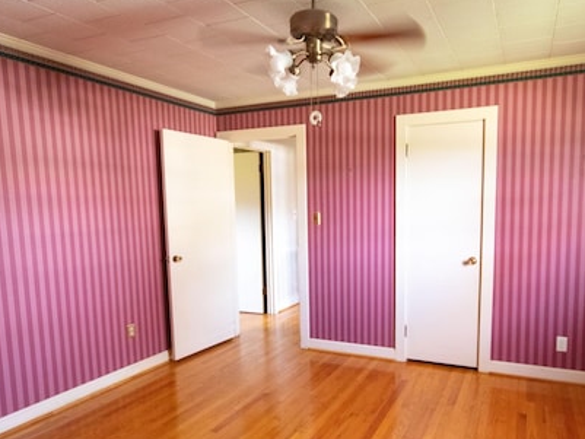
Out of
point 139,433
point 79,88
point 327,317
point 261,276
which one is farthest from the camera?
point 261,276

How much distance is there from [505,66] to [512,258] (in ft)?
4.74

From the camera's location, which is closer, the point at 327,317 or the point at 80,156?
the point at 80,156

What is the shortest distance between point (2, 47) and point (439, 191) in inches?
121

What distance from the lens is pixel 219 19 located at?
7.37 feet

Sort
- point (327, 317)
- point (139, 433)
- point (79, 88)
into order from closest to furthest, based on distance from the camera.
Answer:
point (139, 433) → point (79, 88) → point (327, 317)

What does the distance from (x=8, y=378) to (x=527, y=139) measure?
3.81 metres

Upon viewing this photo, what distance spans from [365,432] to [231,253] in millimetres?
2283

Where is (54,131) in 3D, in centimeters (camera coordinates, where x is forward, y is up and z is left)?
(285, 58, 156)

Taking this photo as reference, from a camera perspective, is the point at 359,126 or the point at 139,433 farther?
the point at 359,126

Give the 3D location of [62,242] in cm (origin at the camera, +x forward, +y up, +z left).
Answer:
(288, -16, 155)

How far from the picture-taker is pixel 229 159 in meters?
4.07

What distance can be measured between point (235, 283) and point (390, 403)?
2.06 m

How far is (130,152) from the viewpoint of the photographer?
10.9 ft

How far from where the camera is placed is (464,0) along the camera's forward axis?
1.96m

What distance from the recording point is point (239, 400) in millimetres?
2810

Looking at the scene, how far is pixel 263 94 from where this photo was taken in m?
3.79

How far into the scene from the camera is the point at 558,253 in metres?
2.74

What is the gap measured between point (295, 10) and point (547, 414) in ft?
9.33

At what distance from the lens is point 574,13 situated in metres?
2.05

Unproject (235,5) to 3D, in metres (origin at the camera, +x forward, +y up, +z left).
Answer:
(2.07, 1.07, 0.27)

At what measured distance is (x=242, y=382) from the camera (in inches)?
122
